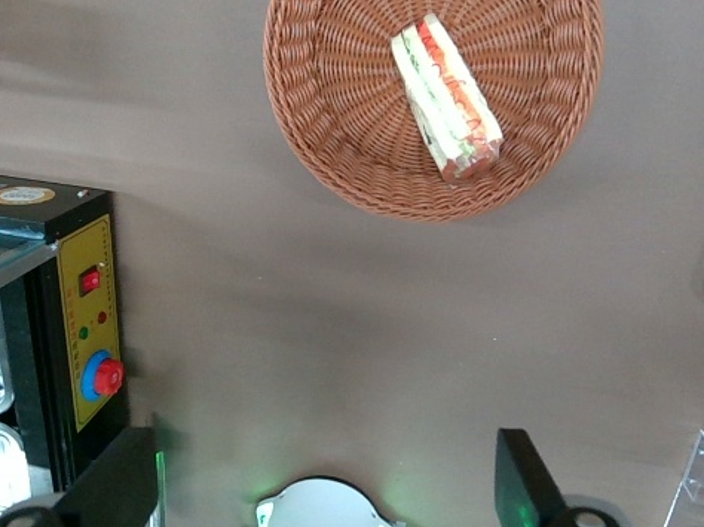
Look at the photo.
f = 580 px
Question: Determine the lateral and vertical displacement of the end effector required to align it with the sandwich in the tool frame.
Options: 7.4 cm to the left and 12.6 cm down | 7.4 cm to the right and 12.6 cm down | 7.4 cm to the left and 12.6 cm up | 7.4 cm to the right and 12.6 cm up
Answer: 7.4 cm to the right and 12.6 cm up

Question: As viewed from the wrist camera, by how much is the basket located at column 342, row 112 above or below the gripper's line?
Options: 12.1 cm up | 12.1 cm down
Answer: 12.1 cm up

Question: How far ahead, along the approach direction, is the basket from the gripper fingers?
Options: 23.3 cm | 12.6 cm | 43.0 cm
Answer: 43.0 cm

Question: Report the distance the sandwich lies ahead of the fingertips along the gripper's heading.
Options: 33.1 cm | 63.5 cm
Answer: 33.1 cm

